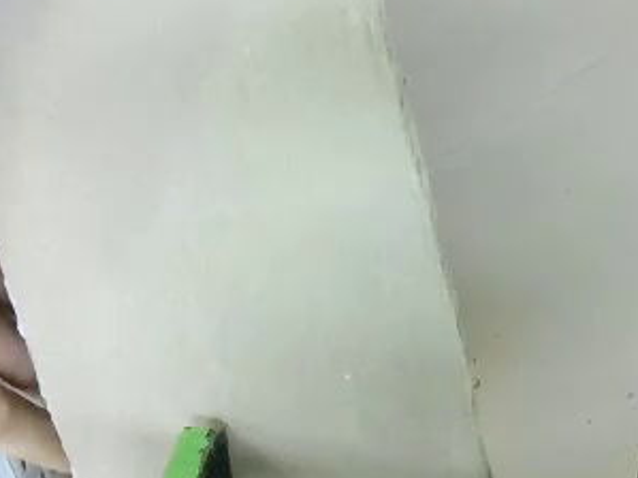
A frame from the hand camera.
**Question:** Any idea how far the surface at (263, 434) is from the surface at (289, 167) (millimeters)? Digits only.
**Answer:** 56

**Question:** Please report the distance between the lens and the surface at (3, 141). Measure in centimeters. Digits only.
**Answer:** 18.3

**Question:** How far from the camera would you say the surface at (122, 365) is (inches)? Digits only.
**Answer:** 6.9

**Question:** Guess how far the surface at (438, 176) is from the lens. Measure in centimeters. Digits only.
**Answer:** 28.5

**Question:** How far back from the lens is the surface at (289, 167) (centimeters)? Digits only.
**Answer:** 13.6

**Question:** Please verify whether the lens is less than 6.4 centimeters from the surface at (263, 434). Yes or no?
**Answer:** No.

